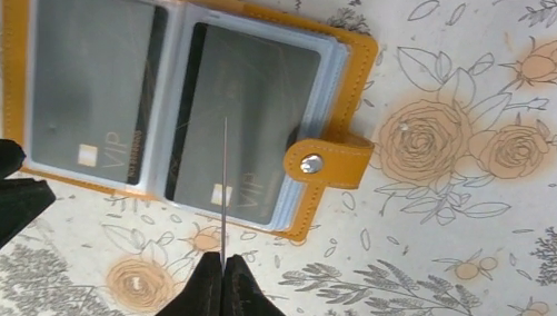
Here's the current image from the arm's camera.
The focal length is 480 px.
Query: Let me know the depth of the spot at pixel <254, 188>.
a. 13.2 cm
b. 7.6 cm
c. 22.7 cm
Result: c.
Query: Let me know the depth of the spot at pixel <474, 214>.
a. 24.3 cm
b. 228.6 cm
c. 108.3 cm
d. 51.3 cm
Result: a.
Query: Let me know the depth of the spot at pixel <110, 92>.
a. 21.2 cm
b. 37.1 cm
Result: a.
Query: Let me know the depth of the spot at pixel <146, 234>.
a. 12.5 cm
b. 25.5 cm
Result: b.
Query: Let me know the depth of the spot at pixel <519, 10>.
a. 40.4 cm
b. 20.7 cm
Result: b.
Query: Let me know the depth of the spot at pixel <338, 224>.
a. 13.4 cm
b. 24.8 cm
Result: b.
